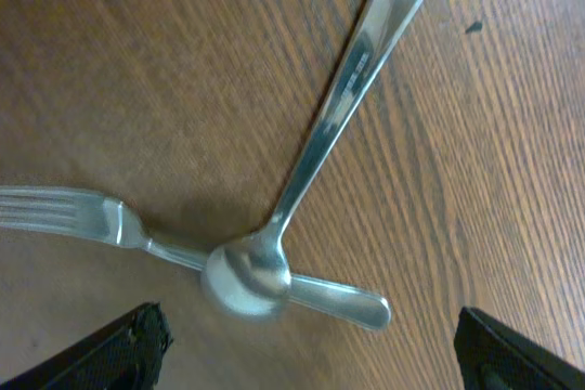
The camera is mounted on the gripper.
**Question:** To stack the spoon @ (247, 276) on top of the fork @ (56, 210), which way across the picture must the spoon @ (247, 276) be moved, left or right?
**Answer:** left

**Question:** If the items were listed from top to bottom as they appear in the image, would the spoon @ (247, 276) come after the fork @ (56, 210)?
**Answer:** yes

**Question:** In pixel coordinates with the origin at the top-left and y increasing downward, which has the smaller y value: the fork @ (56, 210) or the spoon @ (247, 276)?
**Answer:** the fork

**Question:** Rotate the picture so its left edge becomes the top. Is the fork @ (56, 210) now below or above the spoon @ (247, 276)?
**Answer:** above

